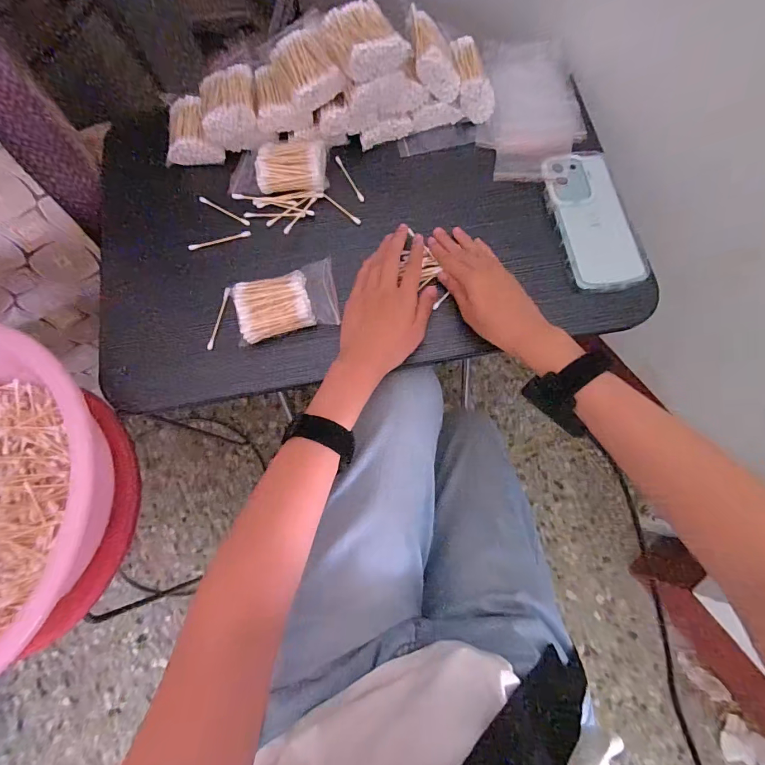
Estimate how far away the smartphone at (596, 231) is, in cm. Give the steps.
Edge pixels: (569, 155), (617, 289)
Physical size across the view ~ 15.5 cm
Size in pixels = sqrt((617 - 569)**2 + (289 - 155)**2) = 142 px
Focal length ~ 400 px
Depth = focal length * physical size / size in pixels = 400 * 15.5 / 142 = 43.7 cm
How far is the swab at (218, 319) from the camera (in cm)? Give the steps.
Edge pixels: (229, 287), (209, 351)
Physical size across the view ~ 7.1 cm
Size in pixels = sqrt((229 - 209)**2 + (351 - 287)**2) = 67 px
Depth = focal length * physical size / size in pixels = 400 * 7.1 / 67 = 42.4 cm
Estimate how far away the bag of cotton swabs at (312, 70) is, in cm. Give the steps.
Edge pixels: (284, 36), (327, 103)
Physical size across the view ~ 8.4 cm
Size in pixels = sqrt((327 - 284)**2 + (103 - 36)**2) = 80 px
Depth = focal length * physical size / size in pixels = 400 * 8.4 / 80 = 42.0 cm
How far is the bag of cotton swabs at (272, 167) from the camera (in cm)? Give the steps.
Edge pixels: (231, 175), (326, 171)
Physical size across the view ~ 10.8 cm
Size in pixels = sqrt((326 - 231)**2 + (175 - 171)**2) = 95 px
Depth = focal length * physical size / size in pixels = 400 * 10.8 / 95 = 45.5 cm
